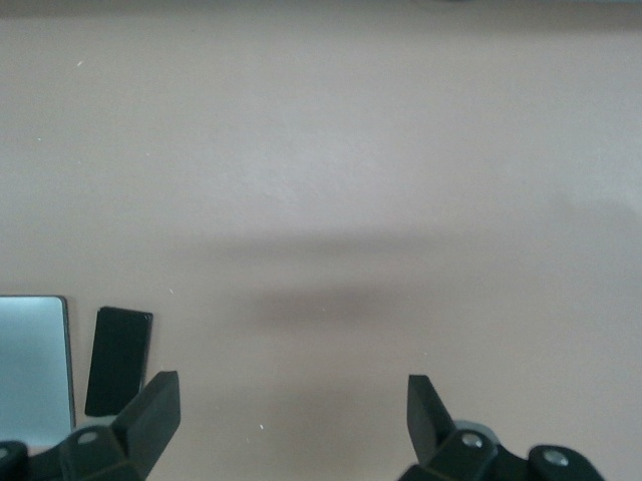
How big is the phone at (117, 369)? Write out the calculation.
Real span ≈ 15.0 cm
Opposite edges: (112, 414), (125, 310)
Span in pixels = sqrt((125 - 112)^2 + (414 - 310)^2) = 105 px
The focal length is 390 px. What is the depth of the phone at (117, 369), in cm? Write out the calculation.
Depth = focal length * real span / span in pixels = 390 * 15.0 / 105 = 55.7 cm
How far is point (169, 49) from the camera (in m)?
0.498
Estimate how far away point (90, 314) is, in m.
0.528
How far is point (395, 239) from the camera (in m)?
0.537
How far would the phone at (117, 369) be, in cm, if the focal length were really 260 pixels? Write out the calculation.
Depth = focal length * real span / span in pixels = 260 * 15.0 / 105 = 37.1 cm
